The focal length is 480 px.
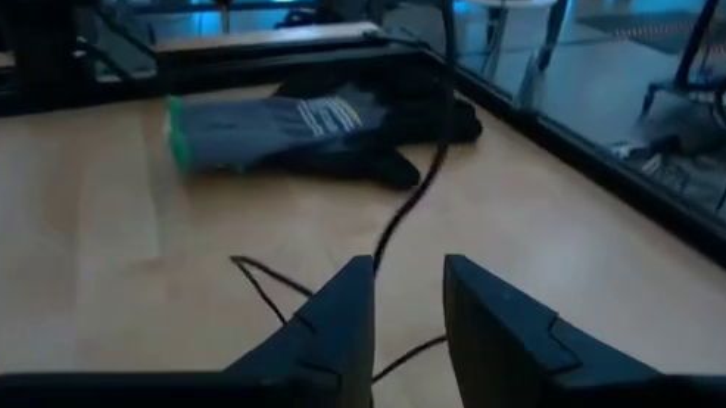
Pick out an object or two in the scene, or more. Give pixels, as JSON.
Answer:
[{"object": "wire strand", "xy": [407, 206]}]

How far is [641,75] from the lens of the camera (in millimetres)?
2829

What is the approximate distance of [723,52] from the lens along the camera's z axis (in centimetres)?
275.1

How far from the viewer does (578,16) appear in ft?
12.615

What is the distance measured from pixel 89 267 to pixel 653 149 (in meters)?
2.286

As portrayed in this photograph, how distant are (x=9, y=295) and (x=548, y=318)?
27.0 cm

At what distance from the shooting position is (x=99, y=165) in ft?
1.131

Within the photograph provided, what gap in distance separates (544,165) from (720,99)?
236.7 cm

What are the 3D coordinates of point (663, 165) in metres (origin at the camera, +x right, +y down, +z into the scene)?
(1.232, -0.157, 1.938)

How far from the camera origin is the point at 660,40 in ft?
11.326

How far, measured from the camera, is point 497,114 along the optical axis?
437 millimetres

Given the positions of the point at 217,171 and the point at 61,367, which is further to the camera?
the point at 217,171

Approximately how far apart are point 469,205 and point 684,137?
7.618ft

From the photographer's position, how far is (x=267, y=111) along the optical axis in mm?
364

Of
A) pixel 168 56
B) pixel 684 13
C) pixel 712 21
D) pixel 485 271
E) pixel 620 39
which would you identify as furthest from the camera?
pixel 684 13

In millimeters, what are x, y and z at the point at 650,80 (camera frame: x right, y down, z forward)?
(1700, -732, 2785)

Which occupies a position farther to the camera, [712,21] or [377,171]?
[712,21]

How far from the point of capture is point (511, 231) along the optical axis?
304 millimetres
